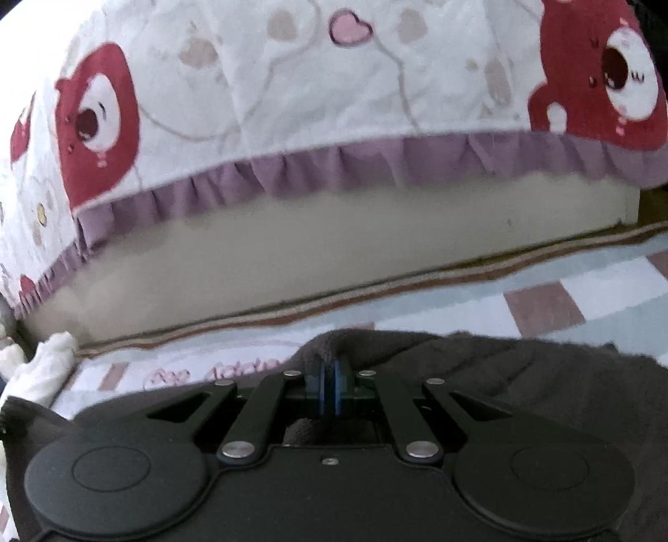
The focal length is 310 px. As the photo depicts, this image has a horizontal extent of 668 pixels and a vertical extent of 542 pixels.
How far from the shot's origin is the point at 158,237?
0.379 meters

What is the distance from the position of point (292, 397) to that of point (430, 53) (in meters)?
0.282

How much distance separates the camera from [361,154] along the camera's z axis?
0.892 ft

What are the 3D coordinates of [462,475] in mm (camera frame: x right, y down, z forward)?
(25, 34, 47)

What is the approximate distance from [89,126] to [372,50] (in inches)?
13.78

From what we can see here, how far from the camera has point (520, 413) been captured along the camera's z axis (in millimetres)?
64

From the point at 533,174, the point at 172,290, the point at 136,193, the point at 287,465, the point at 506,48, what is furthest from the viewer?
the point at 172,290

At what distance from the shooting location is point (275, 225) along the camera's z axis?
0.349 meters

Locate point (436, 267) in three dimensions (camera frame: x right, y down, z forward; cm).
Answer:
(12.5, -2.5, 35.1)

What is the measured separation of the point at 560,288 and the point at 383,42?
288 mm

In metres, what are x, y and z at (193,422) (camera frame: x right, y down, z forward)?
(-0.032, 0.032, 0.065)

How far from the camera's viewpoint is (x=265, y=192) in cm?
32.6

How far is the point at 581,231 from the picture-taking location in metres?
0.291

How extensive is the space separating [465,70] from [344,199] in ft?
0.599

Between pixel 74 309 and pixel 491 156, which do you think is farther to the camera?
pixel 74 309

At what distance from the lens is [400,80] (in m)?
0.225

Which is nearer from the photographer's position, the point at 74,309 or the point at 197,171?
the point at 197,171

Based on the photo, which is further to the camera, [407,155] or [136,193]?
[136,193]

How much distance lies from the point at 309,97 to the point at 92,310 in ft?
1.866

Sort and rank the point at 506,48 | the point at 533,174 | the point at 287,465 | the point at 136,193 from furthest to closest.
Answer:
the point at 136,193, the point at 533,174, the point at 506,48, the point at 287,465

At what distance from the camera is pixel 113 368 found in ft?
1.419

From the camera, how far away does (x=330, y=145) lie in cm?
27.6

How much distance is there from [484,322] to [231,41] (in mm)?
363
